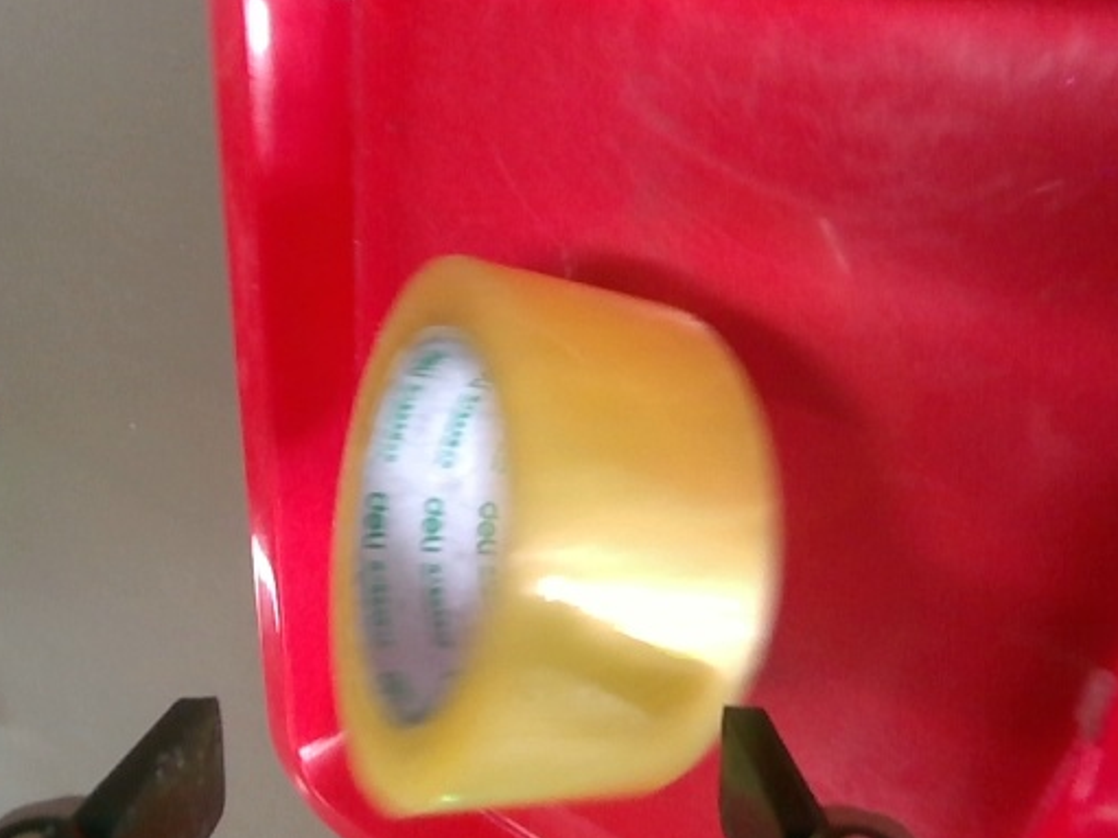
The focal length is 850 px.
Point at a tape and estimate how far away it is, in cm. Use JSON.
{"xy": [556, 556], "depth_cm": 14.6}
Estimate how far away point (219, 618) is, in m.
0.389
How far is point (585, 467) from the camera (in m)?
0.148
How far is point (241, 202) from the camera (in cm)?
23.6
